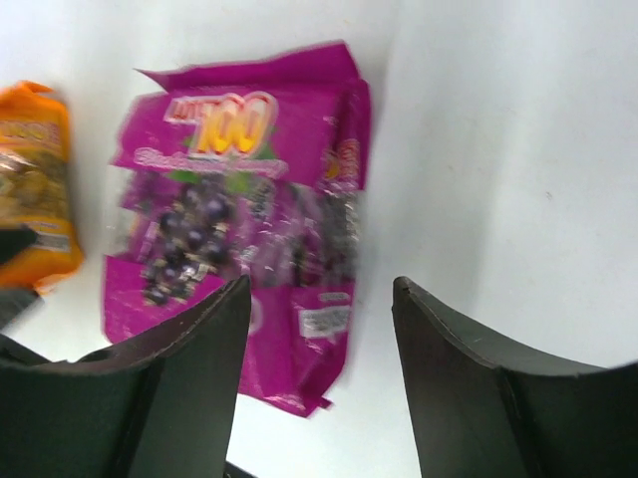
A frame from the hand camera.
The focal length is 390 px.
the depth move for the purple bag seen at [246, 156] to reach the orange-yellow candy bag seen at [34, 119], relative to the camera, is farther
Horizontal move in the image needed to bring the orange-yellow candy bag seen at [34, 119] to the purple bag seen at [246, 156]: right.
